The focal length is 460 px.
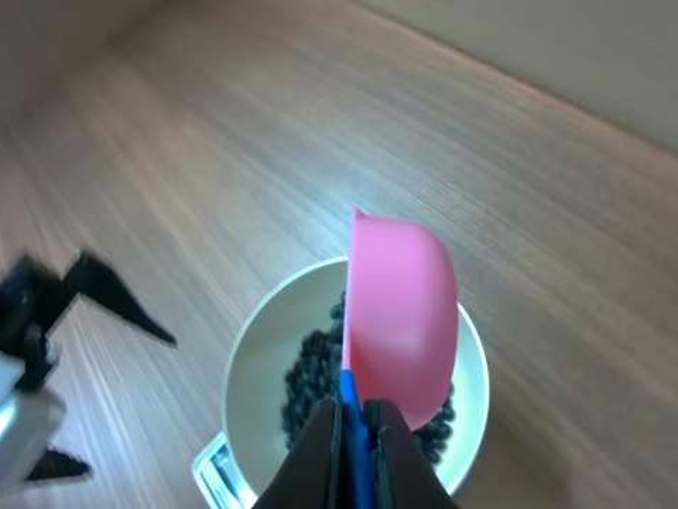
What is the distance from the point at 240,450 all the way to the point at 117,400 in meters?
0.222

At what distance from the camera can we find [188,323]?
461 mm

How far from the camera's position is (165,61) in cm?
69.1

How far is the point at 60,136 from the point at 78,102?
0.217ft

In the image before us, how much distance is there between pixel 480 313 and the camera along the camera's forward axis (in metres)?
0.369

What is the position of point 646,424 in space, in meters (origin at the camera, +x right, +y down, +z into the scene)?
(0.208, 0.115, 0.298)

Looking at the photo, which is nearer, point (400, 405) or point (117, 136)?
point (400, 405)

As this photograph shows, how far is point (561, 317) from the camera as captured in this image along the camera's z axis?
13.66 inches

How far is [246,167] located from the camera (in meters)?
0.533

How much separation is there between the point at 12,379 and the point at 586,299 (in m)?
0.361

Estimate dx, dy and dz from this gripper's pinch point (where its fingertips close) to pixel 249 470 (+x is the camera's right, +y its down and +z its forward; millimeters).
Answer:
(-58, 96, 185)

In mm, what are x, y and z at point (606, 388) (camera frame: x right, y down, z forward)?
(190, 95, 316)

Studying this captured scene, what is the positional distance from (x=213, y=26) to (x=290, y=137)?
0.959 feet

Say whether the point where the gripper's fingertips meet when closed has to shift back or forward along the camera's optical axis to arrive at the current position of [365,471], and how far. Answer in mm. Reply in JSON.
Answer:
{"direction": "back", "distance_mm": 19}

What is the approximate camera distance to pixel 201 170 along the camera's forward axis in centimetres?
55.5

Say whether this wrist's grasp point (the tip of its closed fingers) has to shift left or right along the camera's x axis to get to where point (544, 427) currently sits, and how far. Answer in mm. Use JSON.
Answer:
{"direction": "right", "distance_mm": 142}

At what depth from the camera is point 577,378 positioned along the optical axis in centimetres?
32.5

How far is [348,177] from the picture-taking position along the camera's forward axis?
1.567 ft

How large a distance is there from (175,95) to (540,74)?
0.472 m

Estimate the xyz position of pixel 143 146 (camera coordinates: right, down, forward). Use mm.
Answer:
(-258, -143, 614)

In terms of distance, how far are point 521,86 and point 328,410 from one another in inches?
18.14

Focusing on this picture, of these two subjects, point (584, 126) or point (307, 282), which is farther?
point (584, 126)

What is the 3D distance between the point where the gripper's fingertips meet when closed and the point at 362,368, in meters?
0.025

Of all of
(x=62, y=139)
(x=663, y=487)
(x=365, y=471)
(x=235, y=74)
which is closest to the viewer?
(x=365, y=471)

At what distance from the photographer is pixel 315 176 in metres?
0.493

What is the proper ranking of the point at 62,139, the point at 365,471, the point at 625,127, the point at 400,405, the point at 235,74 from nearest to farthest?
the point at 365,471 → the point at 400,405 → the point at 625,127 → the point at 235,74 → the point at 62,139

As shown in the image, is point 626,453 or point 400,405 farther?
point 626,453
